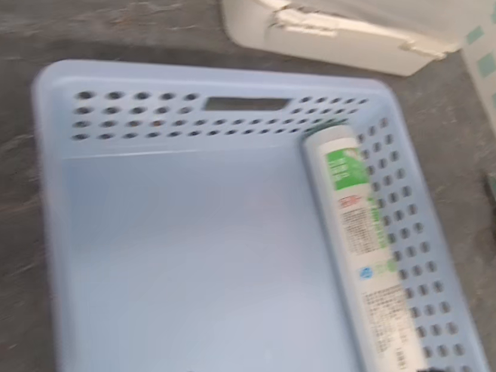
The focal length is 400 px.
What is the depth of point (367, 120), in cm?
35.9
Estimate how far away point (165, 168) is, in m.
0.298
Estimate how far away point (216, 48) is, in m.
0.367
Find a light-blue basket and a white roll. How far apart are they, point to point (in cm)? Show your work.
Light-blue basket: at (195, 273), depth: about 28.4 cm
White roll: at (370, 284), depth: about 31.2 cm
Offset across the image: about 12.9 cm
Depth offset = 31.2 - 28.4 = 2.8 cm
Distance = sqrt(offset across the image^2 + depth offset^2) = sqrt(12.9^2 + 2.8^2) = 13.2 cm
